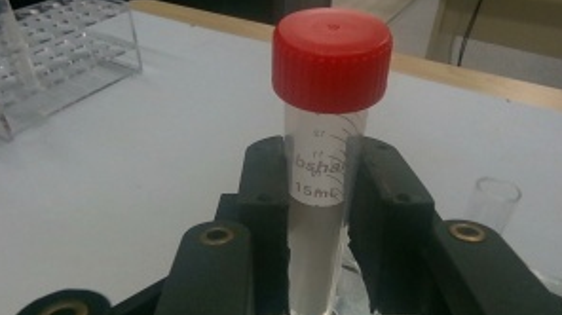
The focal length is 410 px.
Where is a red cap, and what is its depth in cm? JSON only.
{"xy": [354, 52], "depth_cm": 6.2}
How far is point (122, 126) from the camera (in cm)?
36.8
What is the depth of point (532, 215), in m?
0.295
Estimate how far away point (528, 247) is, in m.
0.272
